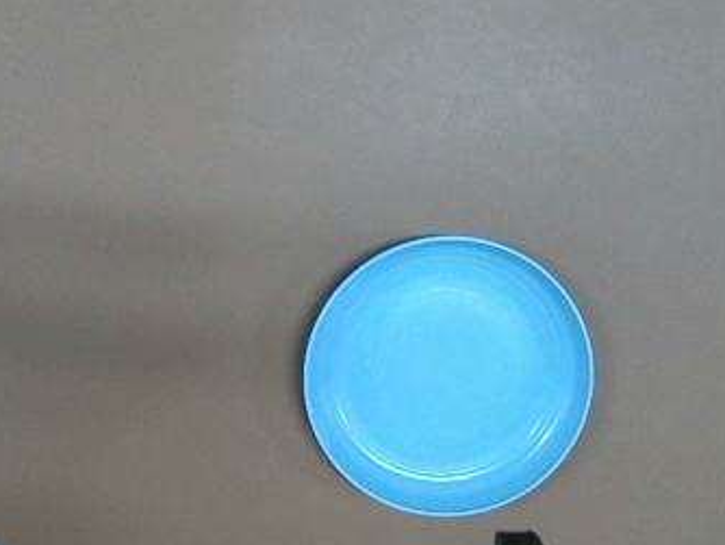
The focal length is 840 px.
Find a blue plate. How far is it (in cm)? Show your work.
Position in the image: (452, 355)
Edges: (304, 376), (593, 376)
Size in the image = 593 - 304 = 289 px
Physical size ≈ 19.7 cm
Distance = focal length · physical size / size in the image = 840 · 19.7 / 289 = 57.3 cm
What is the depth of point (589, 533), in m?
0.61
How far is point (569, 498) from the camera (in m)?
0.61
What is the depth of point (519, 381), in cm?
59.0
